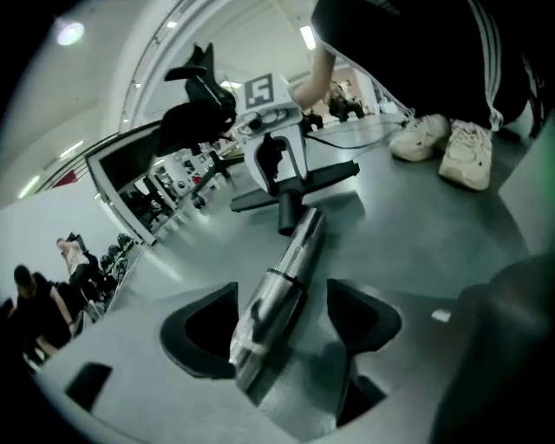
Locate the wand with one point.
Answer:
(290, 260)

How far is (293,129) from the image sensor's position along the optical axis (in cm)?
17.2

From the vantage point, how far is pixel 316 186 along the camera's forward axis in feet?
0.70

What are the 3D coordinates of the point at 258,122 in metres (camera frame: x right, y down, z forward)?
(-0.033, -0.145, 0.168)

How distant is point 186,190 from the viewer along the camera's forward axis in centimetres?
255.2

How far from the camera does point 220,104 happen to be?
0.54m

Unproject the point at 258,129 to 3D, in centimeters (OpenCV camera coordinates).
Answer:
(-3.5, -14.3, 18.2)

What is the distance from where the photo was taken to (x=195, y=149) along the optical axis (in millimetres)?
684

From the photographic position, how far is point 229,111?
0.64 meters

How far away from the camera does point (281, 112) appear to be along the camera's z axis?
6.28 inches

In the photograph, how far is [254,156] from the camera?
0.21 meters
